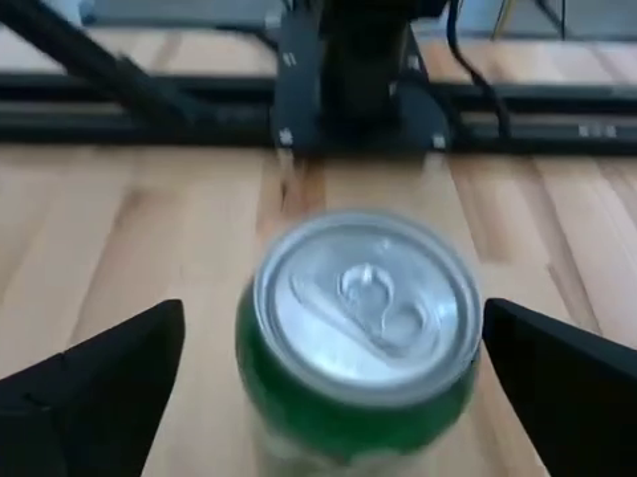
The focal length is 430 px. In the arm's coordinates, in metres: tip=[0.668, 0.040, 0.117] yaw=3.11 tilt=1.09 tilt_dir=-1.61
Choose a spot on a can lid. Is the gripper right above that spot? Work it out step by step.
Can lid: pixel (368, 293)
Spot straight below the gripper: (339, 314)
Gap right in the picture ≈ 0.006 m
Gap up in the picture ≈ 0.001 m
Picture right, in the arm's axes = (cos(yaw), sin(yaw)) = (cos(3.11), sin(3.11)) = (-1.000, 0.032)
Picture up, in the arm's axes = (-sin(yaw), cos(yaw)) = (-0.032, -1.000)
Move = gap right * picture right + gap up * picture up = 0.006 * (-1.000, 0.032) + 0.001 * (-0.032, -1.000) = (-0.006, -0.001) m
Goal = tip + move = (0.668, 0.040) + (-0.006, -0.001) = (0.662, 0.039) m
Length of the move = sqrt((-0.006)^2 + (-0.001)^2) = 0.006 m
Lined up (within 0.02 m)? 0.006 < 0.02, so yes
